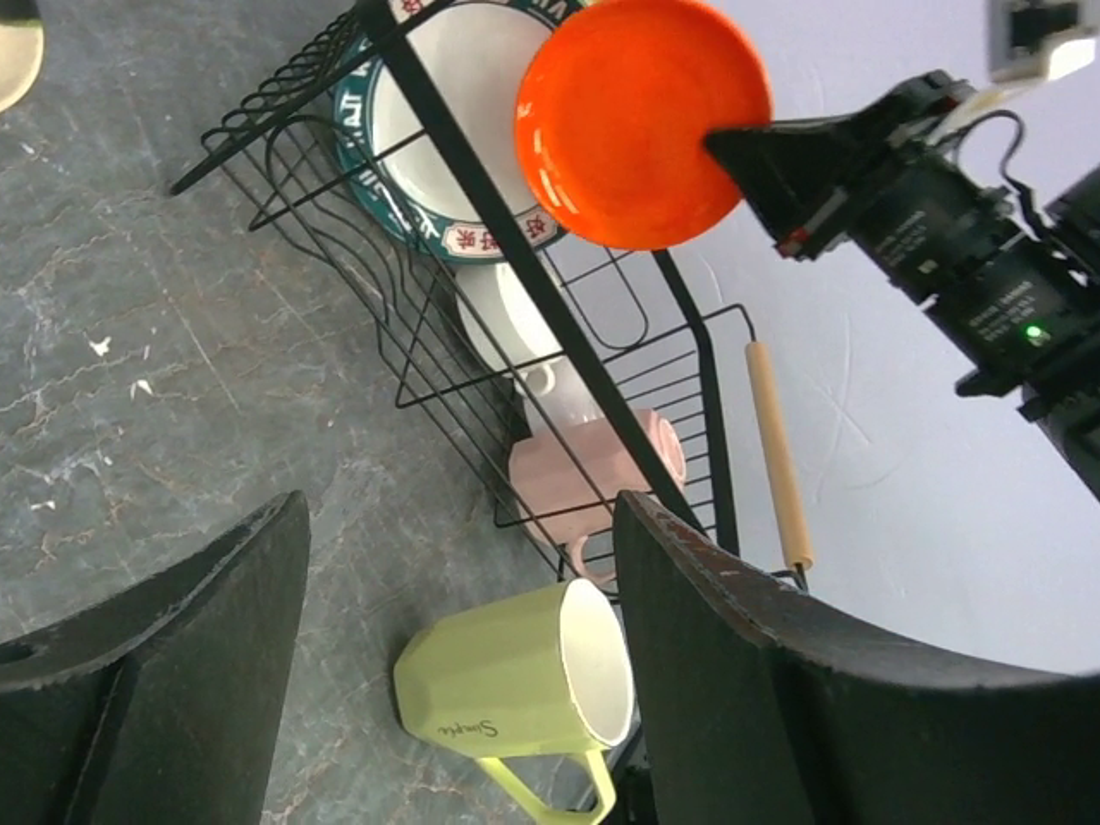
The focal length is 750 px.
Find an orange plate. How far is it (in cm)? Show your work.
Location: (643, 78)
Opposite edges: (516, 124), (757, 124)
Size in pixels = 757 − 516 = 241 px
Actual size ≈ 14.1 cm
Distance = focal length × actual size / size in pixels = 750 × 14.1 / 241 = 43.9 cm
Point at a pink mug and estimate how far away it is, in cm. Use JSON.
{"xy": [547, 480], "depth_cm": 53.4}
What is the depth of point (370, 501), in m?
0.445
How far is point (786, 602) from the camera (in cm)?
9.0
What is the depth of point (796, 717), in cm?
6.6
